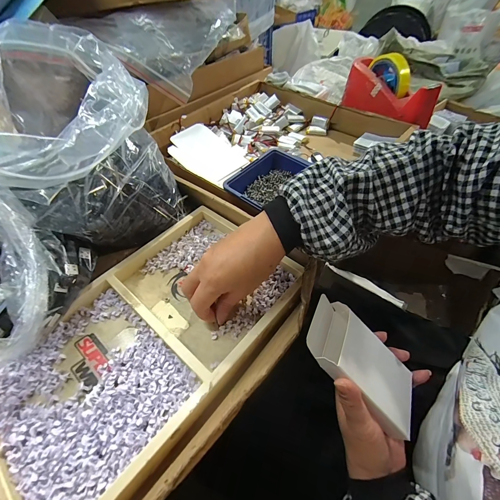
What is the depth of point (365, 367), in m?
0.255
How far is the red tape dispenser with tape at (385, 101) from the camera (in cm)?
51.0
